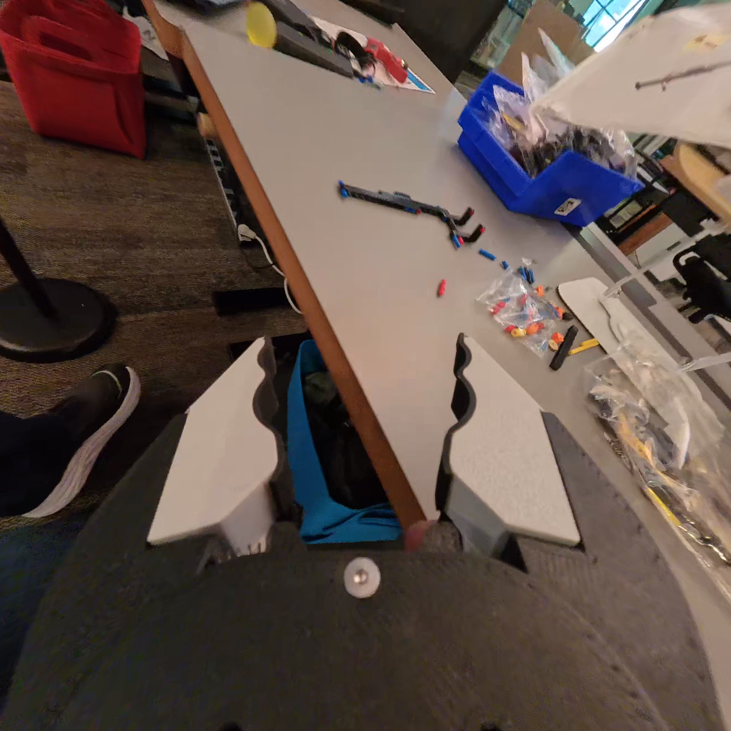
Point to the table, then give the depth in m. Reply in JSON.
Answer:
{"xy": [324, 130], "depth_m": 0.373}

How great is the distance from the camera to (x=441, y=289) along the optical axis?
29.7 cm

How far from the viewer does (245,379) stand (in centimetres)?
10.0

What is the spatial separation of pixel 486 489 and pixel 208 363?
36.95 inches

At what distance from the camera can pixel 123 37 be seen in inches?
44.43

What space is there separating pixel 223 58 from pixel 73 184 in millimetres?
1014

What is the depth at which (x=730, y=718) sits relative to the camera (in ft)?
0.630

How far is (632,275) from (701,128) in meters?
0.156

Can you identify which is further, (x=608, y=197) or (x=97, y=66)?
(x=97, y=66)

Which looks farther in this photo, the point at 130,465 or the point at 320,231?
the point at 130,465

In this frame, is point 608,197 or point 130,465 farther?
point 130,465

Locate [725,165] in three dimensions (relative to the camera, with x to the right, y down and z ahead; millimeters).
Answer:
(346, -192, 295)

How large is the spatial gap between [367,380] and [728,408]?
0.601 metres

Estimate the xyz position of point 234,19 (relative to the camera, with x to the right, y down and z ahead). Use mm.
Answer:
(-199, -525, 466)

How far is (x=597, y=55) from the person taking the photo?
16.56 inches

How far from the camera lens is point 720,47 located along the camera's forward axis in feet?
1.095

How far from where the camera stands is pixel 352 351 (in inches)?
8.60

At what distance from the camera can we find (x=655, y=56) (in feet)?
1.225
